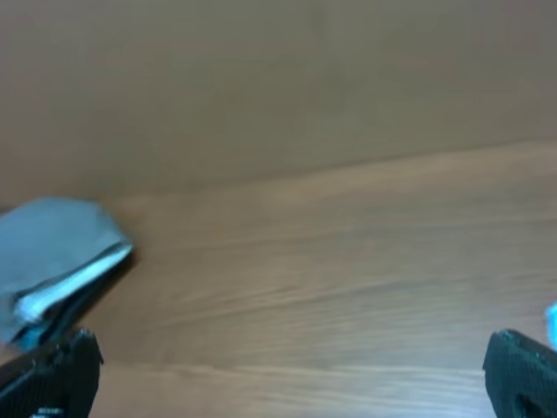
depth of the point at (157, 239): 31 inches
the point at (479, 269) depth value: 21 inches
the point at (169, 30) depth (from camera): 24 inches
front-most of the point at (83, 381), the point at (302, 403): the point at (83, 381)
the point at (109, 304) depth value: 28 inches
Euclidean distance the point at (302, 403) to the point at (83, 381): 18 inches
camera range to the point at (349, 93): 26 inches
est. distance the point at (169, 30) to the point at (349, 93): 11 inches
